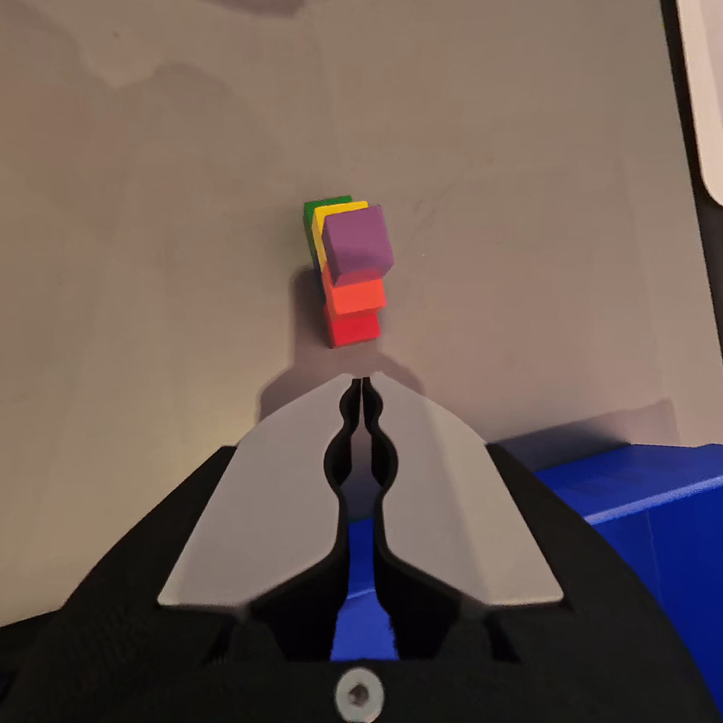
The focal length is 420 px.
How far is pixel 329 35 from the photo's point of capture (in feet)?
0.86

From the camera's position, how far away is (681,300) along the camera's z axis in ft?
0.96

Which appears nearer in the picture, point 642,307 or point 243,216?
point 243,216

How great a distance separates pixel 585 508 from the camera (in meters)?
0.17

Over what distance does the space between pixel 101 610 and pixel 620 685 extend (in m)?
0.07

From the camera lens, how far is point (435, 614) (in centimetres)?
6.5

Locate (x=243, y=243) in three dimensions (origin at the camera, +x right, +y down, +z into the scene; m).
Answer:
(-0.066, -0.064, 0.246)

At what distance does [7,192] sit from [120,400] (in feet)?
0.39

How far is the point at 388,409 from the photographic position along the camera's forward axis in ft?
0.36

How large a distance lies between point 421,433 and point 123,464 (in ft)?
0.65

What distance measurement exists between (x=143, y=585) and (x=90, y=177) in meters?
0.24

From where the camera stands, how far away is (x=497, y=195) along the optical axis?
0.27m

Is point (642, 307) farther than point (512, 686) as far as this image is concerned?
Yes

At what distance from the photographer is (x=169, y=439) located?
0.762 ft

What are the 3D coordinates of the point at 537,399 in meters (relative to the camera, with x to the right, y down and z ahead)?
(0.115, 0.027, 0.271)

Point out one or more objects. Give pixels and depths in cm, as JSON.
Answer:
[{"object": "red cube", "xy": [353, 328], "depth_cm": 22.7}]

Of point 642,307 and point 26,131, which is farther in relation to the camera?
point 642,307

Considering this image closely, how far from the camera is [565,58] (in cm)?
28.7
